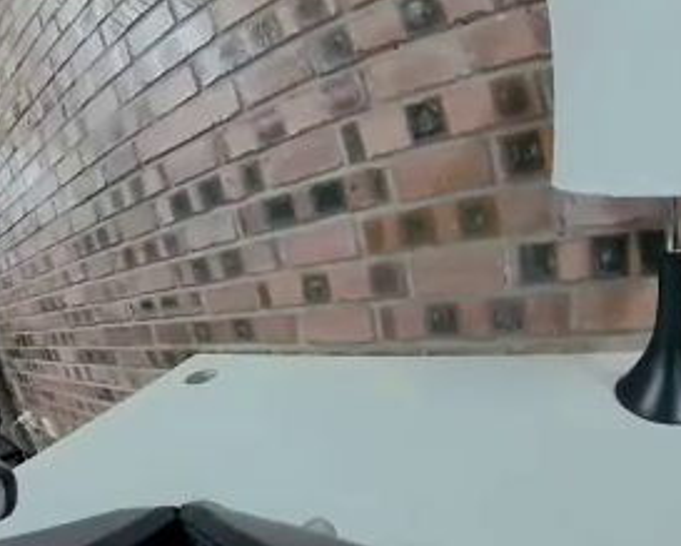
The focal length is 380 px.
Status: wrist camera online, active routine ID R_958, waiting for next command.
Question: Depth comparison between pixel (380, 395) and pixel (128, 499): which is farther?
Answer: In this photo, of pixel (380, 395) and pixel (128, 499), the more distant one is pixel (380, 395).

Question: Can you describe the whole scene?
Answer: A white table with a round hole near its back left corner stands against a brick wall of reddish and dark tones. A lamp with a black flared base and a pale shade is at the right, partly cut off by the edge of the photo. Dark gripper parts are visible along the bottom.

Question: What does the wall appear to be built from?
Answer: It appears to be made of bricks with mortar between them.

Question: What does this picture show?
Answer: It shows a mostly bare white tabletop against a wall, with a lamp standing on the right.

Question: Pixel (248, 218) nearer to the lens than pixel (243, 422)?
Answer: no

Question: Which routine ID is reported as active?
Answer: The active routine ID is R_958.

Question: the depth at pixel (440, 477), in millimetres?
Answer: Looking through the camera, pixel (440, 477) is about 307 mm away.

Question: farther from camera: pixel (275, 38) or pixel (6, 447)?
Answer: Out of pixel (275, 38) and pixel (6, 447), the one further from the camera is pixel (6, 447).

